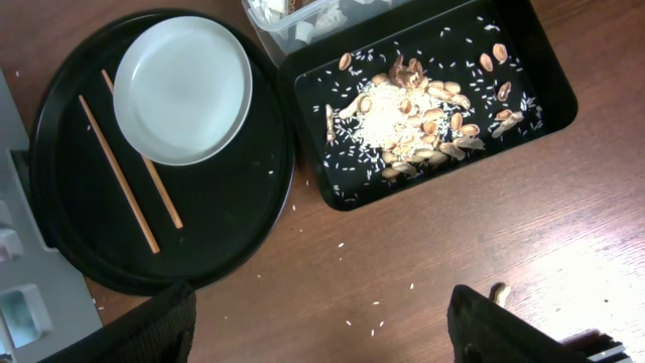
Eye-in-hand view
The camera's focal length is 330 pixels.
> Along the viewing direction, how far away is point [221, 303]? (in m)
0.404 m
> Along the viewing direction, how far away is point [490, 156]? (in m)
0.365 m
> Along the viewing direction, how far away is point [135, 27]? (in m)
0.430 m
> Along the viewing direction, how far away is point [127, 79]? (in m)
0.424 m
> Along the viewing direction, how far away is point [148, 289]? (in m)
0.404 m
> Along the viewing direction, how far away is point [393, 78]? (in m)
0.374 m
